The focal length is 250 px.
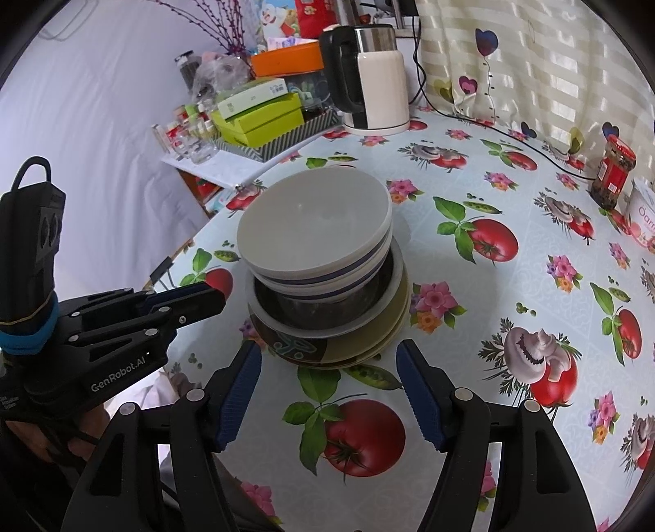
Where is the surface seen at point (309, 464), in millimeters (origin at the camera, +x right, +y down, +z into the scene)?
(-14, 153, 166)

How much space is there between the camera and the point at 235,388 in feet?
0.272

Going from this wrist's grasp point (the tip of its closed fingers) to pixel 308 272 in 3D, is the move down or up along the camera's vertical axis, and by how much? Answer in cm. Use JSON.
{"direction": "up", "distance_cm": 4.0}

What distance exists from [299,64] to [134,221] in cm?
91.5

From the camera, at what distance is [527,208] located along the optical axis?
26.1 centimetres

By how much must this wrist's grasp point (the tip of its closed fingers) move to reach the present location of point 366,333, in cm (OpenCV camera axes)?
(2.9, 0.6, 6.0)

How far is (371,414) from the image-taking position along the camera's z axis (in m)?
0.182

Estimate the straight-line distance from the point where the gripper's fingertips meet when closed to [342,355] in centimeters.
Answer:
6.0

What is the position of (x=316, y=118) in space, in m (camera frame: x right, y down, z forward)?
(-0.023, -0.356, 0.479)

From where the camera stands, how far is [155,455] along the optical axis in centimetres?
5.6

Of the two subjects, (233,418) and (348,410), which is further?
(348,410)

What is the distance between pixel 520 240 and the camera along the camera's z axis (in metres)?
0.237

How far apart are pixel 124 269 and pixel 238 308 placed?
3.427 ft

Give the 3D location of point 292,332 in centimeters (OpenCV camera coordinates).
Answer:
(-2.4, 3.7, 17.3)

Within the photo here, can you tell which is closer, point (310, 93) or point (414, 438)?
point (414, 438)

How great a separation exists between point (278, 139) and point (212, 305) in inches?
16.73

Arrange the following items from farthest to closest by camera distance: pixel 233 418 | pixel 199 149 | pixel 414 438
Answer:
pixel 199 149, pixel 414 438, pixel 233 418

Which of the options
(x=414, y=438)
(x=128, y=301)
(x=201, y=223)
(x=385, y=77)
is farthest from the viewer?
(x=201, y=223)

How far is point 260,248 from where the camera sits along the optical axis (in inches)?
6.27

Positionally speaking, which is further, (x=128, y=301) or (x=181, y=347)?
(x=181, y=347)

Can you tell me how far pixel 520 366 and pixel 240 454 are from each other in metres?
0.265

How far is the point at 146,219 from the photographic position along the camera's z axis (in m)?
0.887

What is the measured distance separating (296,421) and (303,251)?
14.5 cm

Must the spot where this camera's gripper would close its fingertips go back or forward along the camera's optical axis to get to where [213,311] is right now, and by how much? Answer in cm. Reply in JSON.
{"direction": "forward", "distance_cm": 2.9}

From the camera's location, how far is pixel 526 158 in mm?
327

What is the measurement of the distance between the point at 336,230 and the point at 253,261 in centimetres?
5.5

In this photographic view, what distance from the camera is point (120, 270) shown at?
87.8 centimetres
